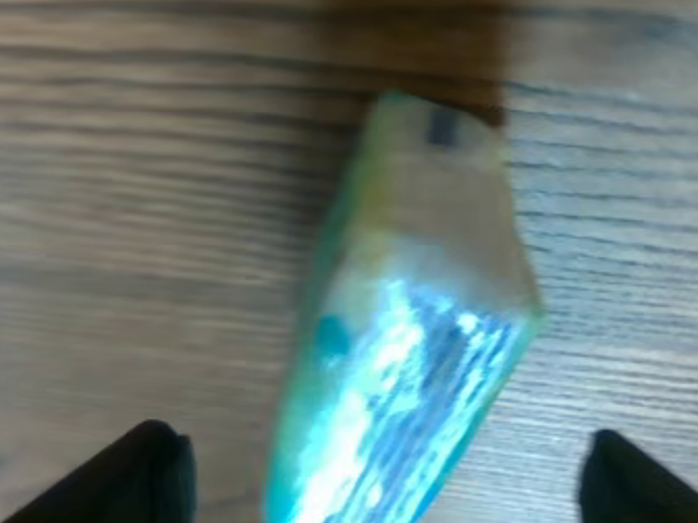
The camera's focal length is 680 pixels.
Is the shiny teal packet @ (399, 335) within a radius of 0.8 cm around the gripper fingertips?
a) Yes
b) No
b) No
